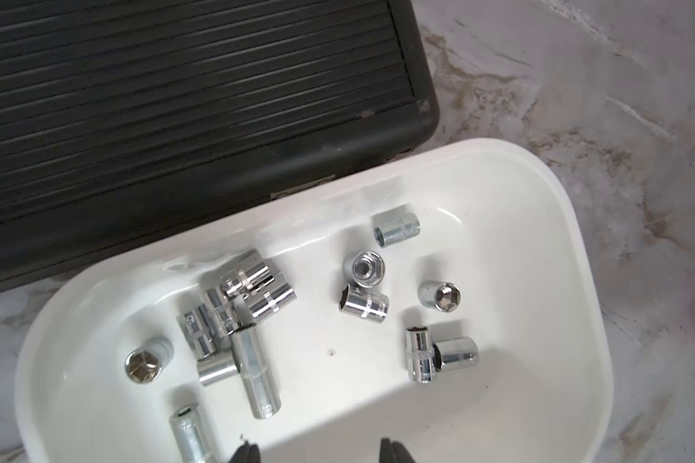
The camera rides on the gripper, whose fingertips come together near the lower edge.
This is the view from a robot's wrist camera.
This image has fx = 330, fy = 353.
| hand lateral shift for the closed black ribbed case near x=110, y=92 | 7.8 cm to the left |
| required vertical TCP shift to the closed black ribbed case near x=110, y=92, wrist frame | 8.8 cm up |
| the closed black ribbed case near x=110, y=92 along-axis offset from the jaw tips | 7.6 cm |
